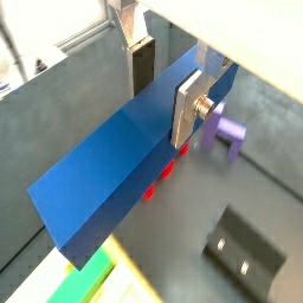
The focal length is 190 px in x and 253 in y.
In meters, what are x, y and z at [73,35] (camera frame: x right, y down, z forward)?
(-0.334, -0.395, 0.829)

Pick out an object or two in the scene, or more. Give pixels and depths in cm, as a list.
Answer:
- long plain blue rectangular bar [124,167]: 12.8 cm

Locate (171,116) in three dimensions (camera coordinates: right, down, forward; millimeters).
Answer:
(19, -22, 151)

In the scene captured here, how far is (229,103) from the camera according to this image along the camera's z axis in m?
0.51

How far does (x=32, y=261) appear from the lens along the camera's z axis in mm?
367

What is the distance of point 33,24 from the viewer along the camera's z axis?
28.04 inches

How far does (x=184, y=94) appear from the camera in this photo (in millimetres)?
117

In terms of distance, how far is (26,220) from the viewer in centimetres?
37.8

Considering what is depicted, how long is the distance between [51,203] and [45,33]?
2.729 ft

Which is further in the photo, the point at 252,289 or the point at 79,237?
the point at 252,289

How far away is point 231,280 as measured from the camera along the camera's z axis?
1.096 ft

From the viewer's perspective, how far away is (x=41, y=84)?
38.8 centimetres

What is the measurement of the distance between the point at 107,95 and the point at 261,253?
16.89 inches

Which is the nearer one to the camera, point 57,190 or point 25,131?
point 57,190

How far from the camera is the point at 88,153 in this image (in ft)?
0.44

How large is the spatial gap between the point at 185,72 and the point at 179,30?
43.2 centimetres

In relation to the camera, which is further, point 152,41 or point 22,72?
point 22,72
